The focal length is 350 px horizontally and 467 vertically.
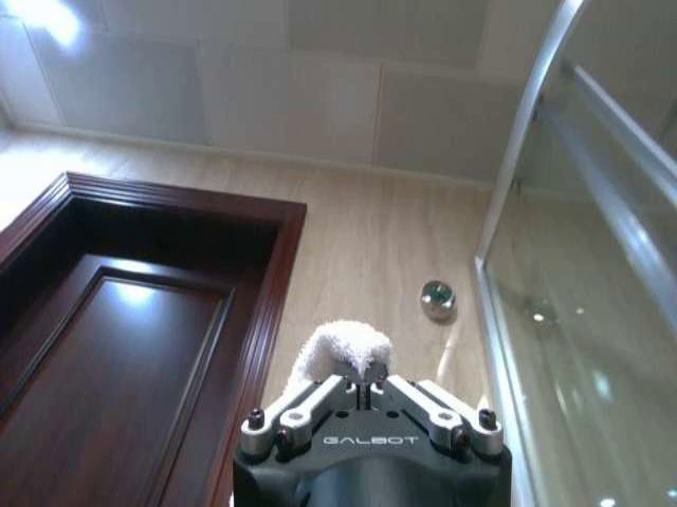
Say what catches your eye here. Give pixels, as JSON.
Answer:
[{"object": "towel", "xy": [342, 349]}]

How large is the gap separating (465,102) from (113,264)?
1.213 meters

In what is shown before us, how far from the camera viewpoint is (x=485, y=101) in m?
1.139

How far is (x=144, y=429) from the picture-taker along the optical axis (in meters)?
0.795

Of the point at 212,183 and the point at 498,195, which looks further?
the point at 212,183

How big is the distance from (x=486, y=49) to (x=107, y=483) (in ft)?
4.314

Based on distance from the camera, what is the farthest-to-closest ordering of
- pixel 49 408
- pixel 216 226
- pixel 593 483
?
pixel 216 226, pixel 49 408, pixel 593 483

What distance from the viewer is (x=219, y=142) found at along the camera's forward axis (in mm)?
1301

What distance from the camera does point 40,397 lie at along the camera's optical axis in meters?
0.828

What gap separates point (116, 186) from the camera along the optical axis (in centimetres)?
112.5

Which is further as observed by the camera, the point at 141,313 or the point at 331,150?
the point at 331,150

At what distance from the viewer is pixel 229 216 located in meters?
1.081

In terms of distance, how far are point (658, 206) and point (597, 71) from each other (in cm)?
76.6

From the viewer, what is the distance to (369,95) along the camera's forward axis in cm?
116.0

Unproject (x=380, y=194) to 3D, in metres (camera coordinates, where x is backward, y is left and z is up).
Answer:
(-1.218, -0.130, 0.170)

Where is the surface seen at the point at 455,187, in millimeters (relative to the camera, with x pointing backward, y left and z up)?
(-1271, -412, 198)

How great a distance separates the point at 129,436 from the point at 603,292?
96.8 centimetres

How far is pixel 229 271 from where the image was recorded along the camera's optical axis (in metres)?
1.100
